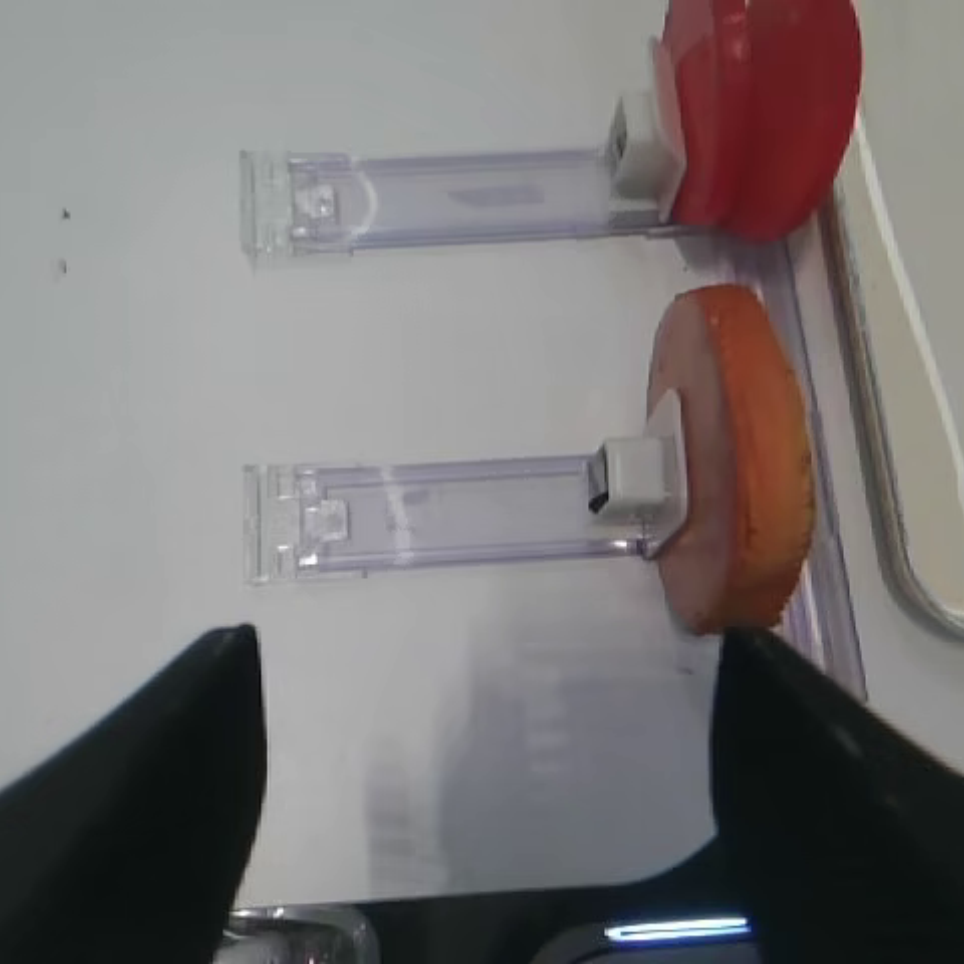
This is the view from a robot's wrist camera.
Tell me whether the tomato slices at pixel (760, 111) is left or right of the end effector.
Confirmed: right.
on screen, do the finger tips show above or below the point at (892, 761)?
In the camera image, the finger tips are above the point at (892, 761).
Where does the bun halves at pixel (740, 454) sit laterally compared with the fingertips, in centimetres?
5.9 cm right, approximately.
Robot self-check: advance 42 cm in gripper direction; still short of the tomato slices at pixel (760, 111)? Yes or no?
no
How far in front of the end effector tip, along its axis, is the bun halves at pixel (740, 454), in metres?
0.104 m ahead.
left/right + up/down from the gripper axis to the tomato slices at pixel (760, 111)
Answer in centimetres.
Shift 8.0 cm right and 5.4 cm up.
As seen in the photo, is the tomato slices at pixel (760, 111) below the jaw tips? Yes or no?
No.
